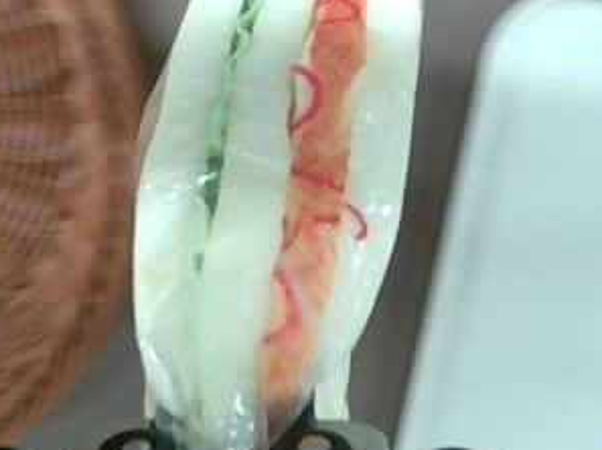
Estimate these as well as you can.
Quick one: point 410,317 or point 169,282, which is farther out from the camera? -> Point 410,317
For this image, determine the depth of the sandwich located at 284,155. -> Approx. 14.5 centimeters
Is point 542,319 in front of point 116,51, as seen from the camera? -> No
